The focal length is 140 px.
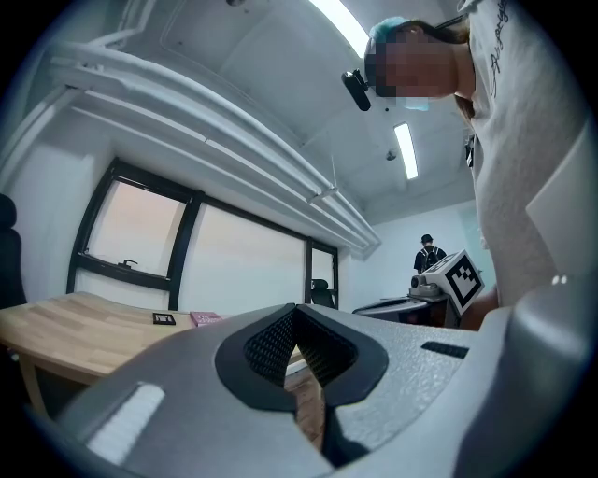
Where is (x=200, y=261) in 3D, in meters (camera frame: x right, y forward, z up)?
(-0.844, 1.102, -0.233)

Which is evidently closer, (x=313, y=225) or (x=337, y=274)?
(x=313, y=225)

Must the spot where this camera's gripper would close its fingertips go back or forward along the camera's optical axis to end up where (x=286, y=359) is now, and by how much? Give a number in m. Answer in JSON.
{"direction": "back", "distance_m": 0.026}

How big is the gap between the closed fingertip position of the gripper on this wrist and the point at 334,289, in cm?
253.7

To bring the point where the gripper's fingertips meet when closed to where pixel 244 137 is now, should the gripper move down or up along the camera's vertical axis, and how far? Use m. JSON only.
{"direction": "up", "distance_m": 0.789}

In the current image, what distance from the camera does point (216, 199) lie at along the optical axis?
1.274m

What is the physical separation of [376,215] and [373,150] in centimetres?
156.4

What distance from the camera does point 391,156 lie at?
1.726 meters

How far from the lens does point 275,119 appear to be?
1550 millimetres

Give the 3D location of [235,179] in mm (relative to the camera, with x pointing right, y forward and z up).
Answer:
(-543, 1177, 508)

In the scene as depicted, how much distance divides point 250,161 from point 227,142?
0.805 ft

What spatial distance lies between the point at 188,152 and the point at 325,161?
2.194 m

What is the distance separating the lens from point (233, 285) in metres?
1.262

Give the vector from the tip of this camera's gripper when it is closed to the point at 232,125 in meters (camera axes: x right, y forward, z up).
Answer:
(-0.471, 0.711, 0.855)

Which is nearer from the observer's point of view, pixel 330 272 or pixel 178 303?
pixel 178 303

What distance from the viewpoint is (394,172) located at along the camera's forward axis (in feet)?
7.773

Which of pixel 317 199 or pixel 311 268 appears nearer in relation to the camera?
pixel 317 199

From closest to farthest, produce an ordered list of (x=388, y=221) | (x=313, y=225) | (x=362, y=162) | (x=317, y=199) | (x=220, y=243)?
(x=220, y=243) → (x=317, y=199) → (x=313, y=225) → (x=362, y=162) → (x=388, y=221)

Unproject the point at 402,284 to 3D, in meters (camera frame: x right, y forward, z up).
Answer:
(2.055, 2.277, -0.944)

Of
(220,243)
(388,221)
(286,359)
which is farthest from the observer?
(388,221)

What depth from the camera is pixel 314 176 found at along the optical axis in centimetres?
121.6

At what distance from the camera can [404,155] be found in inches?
60.78

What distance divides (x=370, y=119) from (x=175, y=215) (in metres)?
2.654

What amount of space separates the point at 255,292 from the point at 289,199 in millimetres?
1102

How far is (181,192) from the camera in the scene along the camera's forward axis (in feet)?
3.349

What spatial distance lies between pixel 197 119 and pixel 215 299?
1424 mm

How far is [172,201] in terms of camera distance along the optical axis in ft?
3.238
